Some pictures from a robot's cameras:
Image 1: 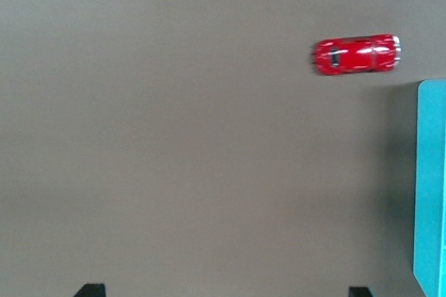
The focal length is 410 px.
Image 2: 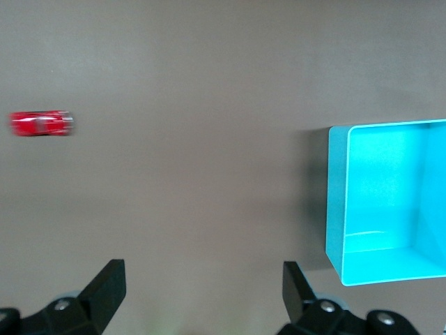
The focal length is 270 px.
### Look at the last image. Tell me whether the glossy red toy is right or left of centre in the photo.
left

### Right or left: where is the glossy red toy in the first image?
right

